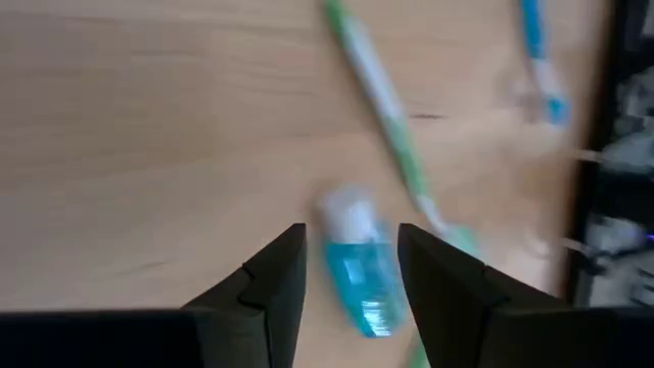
Query: Tool tip moves 100 mm along its heading. Still short of the small blue tube at (x=364, y=281) afterwards?
Result: No
Query: The green toothbrush at (x=383, y=112) is to the right of the end effector, true?
Result: Yes
Query: How far must the end effector move forward until its tips are level with the green toothbrush at (x=383, y=112), in mm? Digits only.
Result: 85
Query: How much up-down offset separates the green toothbrush at (x=383, y=112) from the TCP's approach line in the tool frame, in mm? Digits only. Positive means up.
Result: 27
Query: Follow the gripper's pointing line: does it get within 40 mm of the small blue tube at (x=364, y=281)?
Result: No
